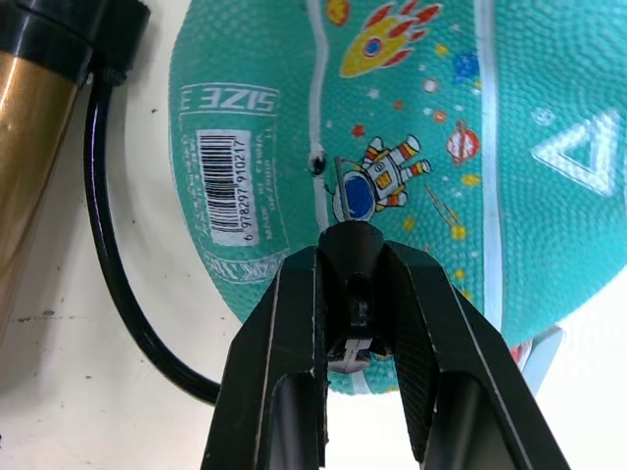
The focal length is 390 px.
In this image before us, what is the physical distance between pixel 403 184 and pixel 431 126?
2.0 centimetres

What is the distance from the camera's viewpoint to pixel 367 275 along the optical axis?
8.5 cm

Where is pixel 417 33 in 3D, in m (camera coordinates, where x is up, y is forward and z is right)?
(0.059, 0.112, 0.031)

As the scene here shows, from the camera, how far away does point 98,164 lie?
139 millimetres

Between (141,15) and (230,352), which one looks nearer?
(230,352)

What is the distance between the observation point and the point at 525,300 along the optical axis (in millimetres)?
115

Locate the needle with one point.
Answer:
(342, 191)

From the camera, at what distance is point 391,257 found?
0.089 meters

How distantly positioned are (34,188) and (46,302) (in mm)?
60

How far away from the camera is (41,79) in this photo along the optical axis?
0.118 meters

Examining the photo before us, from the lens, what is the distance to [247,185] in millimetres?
108

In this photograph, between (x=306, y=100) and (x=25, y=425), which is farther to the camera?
(x=25, y=425)

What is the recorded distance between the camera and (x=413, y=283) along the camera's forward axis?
7.4 centimetres

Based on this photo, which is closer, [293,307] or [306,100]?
[293,307]

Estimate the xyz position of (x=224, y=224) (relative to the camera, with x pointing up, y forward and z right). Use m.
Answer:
(0.002, 0.111, -0.026)

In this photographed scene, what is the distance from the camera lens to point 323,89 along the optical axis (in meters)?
0.112

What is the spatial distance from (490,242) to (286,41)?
83mm
